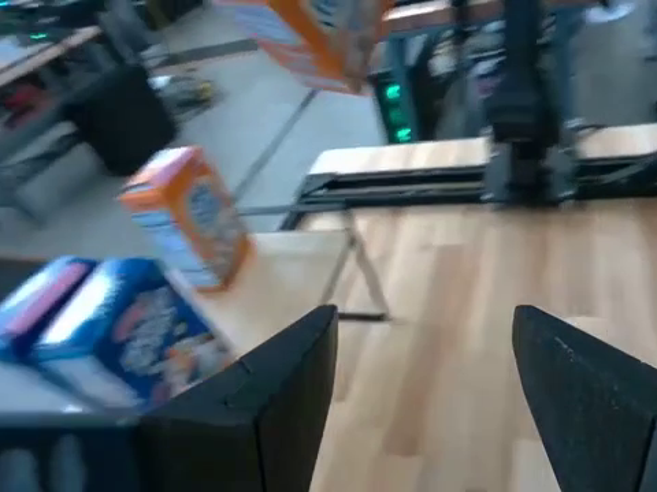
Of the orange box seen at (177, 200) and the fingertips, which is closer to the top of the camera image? the orange box seen at (177, 200)
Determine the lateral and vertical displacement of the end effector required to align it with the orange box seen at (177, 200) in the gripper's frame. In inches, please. left: 7.4 in, down: 1.2 in
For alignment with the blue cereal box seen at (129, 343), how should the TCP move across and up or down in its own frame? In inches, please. left: 6.4 in, down: 3.3 in
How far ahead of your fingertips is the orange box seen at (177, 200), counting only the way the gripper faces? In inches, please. 10.3 in
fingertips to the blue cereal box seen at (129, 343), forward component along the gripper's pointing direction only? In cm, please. 12.4 cm
